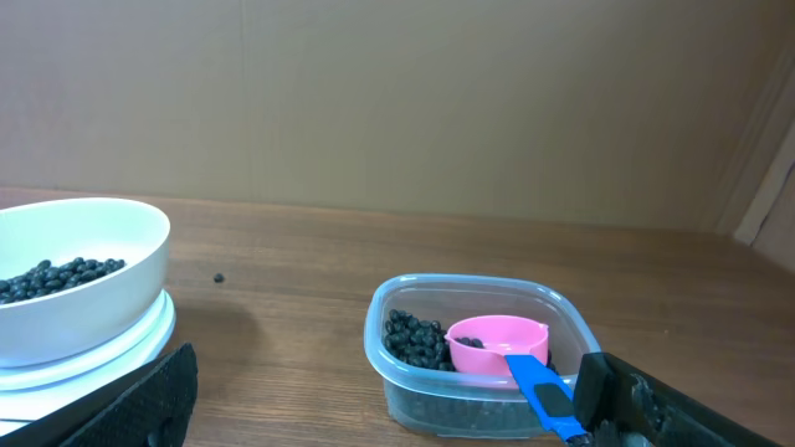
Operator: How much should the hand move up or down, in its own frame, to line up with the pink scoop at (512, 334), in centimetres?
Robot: Down: 14.8 centimetres.
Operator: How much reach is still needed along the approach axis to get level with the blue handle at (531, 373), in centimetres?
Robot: Approx. 10.7 centimetres.
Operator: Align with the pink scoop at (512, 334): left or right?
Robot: Right.
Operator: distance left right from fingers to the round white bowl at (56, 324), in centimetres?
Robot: Left: 21.1 centimetres.
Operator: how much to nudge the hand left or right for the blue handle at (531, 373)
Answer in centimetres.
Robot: Right: 8.1 centimetres.
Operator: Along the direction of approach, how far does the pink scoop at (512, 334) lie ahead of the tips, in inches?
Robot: Approx. 7.5 inches.
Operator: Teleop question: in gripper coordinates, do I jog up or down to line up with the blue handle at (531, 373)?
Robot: Down.
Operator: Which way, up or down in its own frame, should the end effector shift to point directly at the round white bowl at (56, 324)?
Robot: Down.
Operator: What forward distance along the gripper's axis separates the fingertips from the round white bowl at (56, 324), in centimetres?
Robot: Approx. 12.6 centimetres.
